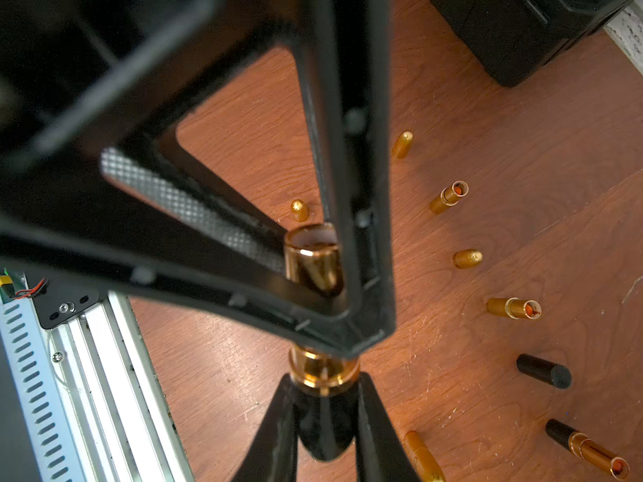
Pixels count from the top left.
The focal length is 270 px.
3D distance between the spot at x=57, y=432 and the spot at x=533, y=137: 63.4cm
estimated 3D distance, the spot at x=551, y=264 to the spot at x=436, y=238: 13.8cm
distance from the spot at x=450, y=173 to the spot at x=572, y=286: 18.6cm
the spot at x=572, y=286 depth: 30.6cm
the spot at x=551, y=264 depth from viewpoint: 31.0cm
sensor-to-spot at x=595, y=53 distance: 35.3cm
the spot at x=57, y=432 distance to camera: 29.6cm
